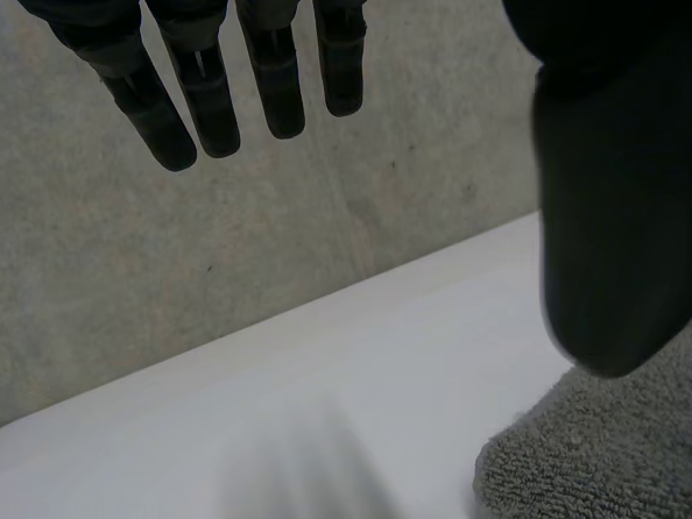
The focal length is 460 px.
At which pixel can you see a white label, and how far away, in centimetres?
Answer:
No white label in this image
How much is the distance from the surface at (407,101) to the surface at (520,163) (centimetres)?
Answer:
22.3
Need to know the nearer one: the surface at (484,221) or the surface at (196,457).
Answer:
surface at (196,457)
Camera-wise, the table near (267,425) or the surface at (392,340), which is closer?
Answer:
table near (267,425)
